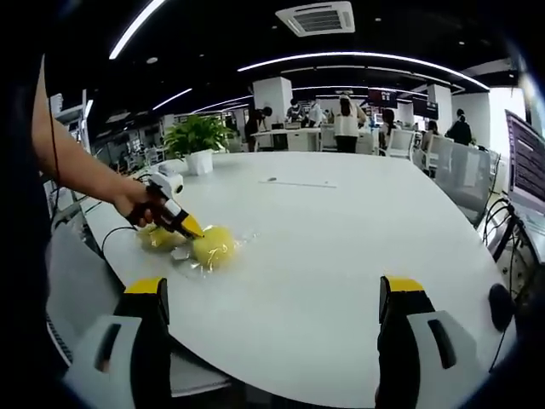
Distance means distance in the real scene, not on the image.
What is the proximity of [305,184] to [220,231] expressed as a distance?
1.264 ft

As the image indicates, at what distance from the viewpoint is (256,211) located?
1.574 feet

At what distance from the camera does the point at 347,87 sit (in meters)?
4.709

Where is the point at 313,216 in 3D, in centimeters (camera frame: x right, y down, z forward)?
(9.8, 3.7, 43.0)

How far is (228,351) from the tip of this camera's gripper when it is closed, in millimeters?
141

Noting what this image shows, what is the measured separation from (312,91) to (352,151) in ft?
14.088

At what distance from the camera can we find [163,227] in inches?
13.39

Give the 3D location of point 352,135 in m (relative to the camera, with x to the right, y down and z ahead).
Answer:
(1.125, -0.930, 2.258)

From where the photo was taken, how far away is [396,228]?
340 mm

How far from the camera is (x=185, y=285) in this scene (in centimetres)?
25.1

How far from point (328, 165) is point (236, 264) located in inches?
28.11

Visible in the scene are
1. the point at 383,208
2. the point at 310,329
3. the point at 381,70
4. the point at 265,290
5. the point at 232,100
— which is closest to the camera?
the point at 310,329

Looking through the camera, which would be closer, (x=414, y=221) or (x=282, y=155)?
(x=414, y=221)

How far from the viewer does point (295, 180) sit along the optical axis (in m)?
0.691

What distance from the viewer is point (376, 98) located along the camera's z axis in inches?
92.41

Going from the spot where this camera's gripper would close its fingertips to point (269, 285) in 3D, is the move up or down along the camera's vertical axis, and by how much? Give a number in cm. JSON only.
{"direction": "down", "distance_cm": 7.2}

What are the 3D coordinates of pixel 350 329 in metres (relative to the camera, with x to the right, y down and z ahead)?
(0.096, 0.160, 0.167)

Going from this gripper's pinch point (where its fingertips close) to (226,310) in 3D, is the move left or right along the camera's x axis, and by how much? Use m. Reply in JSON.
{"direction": "left", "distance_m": 0.078}

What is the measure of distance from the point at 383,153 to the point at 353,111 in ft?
2.409

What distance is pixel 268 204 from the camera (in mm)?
517

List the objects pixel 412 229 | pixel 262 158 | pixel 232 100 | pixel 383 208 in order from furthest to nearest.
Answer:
pixel 232 100 → pixel 262 158 → pixel 383 208 → pixel 412 229

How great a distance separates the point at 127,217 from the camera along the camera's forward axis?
0.286 m

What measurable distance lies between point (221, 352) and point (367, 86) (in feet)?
21.377

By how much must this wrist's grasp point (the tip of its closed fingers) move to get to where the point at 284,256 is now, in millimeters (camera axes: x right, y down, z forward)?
(9, 43, 186)

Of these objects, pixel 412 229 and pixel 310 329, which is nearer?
pixel 310 329

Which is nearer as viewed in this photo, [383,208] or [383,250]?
[383,250]

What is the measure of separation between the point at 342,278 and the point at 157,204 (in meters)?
0.368
